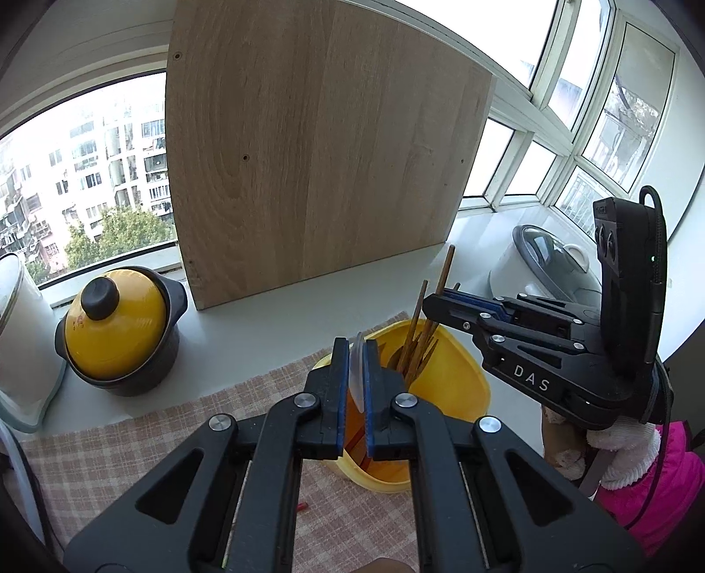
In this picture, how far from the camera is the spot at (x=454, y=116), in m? 0.393
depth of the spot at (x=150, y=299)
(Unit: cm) 24.3
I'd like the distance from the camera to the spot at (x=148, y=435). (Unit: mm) 205
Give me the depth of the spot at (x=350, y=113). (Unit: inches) 11.8
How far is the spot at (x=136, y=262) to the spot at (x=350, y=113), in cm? 40.4
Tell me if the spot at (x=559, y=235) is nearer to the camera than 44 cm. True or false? False.
